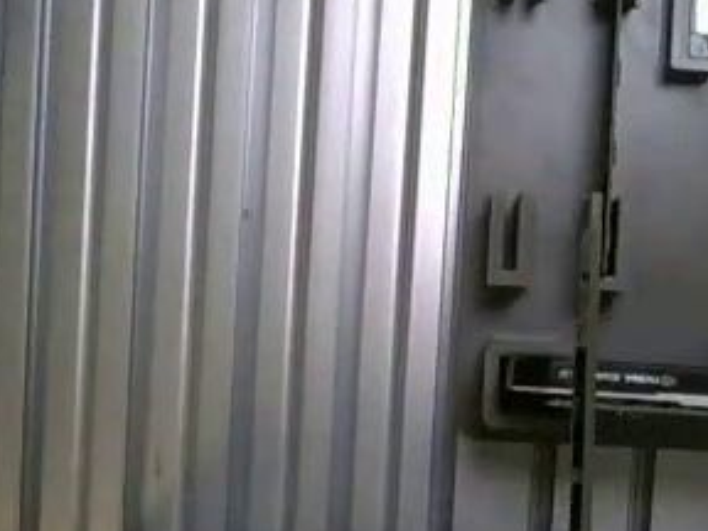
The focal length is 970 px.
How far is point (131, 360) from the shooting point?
38.7 centimetres

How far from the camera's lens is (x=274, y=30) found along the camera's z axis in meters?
0.391

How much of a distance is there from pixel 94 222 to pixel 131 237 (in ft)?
0.051

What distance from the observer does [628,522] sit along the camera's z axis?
1.204 ft

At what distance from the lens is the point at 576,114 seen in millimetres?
369

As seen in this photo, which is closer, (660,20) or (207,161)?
(660,20)

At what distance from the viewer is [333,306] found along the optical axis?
38.1cm

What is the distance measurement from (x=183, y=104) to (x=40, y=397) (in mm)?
125

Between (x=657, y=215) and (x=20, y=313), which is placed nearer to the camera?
(x=657, y=215)

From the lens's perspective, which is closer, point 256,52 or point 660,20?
point 660,20

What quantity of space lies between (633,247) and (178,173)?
176mm

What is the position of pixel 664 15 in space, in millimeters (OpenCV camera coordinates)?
(118, -95, 367)

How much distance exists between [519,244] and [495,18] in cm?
8.9

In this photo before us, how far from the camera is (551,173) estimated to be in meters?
0.369

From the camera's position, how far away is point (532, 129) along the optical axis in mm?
371

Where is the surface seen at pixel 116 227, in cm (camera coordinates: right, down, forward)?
(-8.9, -1.3, 39.0)

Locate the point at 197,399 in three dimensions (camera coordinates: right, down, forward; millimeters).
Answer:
(-60, 52, 383)

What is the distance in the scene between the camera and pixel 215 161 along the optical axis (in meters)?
0.388

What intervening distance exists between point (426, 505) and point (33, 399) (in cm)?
15.7

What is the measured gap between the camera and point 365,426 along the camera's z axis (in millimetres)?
377

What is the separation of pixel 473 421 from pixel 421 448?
0.90 inches
